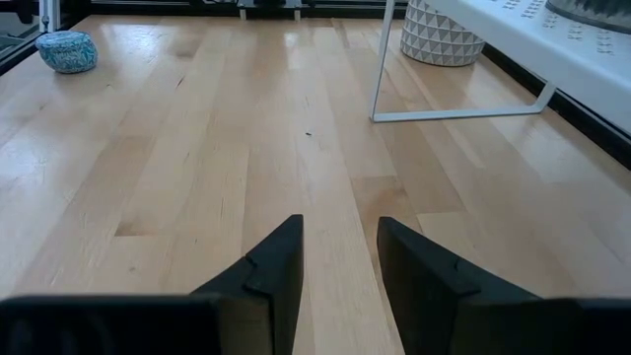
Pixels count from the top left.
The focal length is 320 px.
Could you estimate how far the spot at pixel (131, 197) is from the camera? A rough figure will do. 26cm
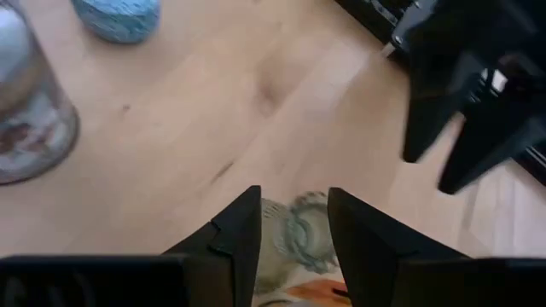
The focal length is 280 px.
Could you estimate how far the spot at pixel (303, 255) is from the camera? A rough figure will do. 22cm
